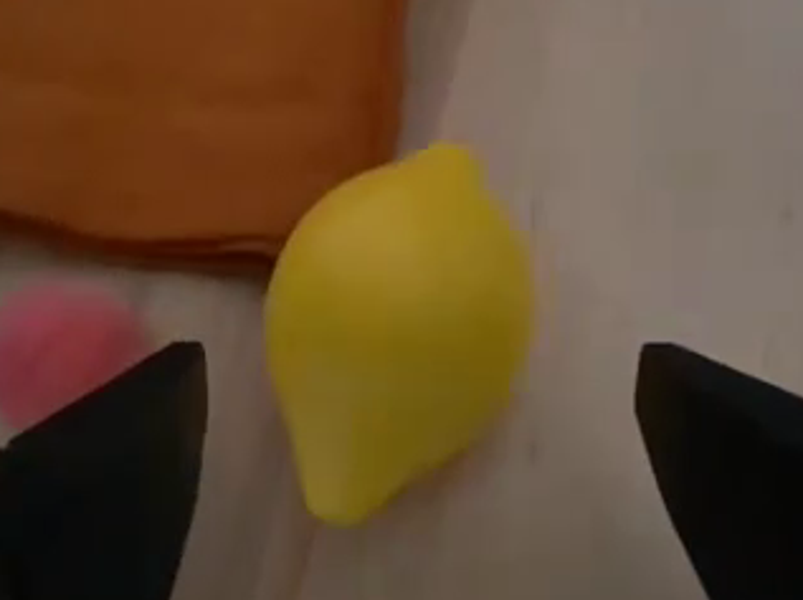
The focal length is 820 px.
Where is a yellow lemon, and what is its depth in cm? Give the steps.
Pixel: (398, 327)
Edge pixels: (362, 174), (441, 468)
Size in pixels = √((441 - 362)² + (468 - 174)²) = 304 px
True size ≈ 4.8 cm
Depth = focal length × true size / size in pixels = 820 × 4.8 / 304 = 12.9 cm
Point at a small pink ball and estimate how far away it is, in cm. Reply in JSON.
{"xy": [56, 348], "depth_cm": 14.4}
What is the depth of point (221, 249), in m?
0.16
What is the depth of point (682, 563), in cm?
13.5
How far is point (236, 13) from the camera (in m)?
0.18
